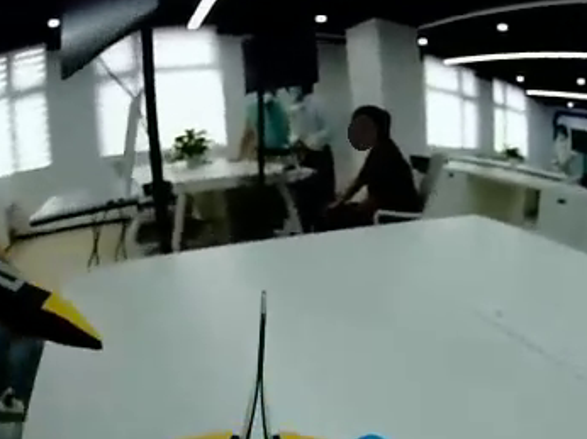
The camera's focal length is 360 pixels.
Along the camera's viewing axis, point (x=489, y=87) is 17.9 feet out.
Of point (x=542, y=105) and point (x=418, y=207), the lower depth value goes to point (x=418, y=207).
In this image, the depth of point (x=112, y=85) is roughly 11.9 feet.
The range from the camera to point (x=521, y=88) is 18.8 feet.
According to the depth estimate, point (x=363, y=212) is 6.9 feet from the camera.
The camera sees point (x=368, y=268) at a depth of 2.1 feet.
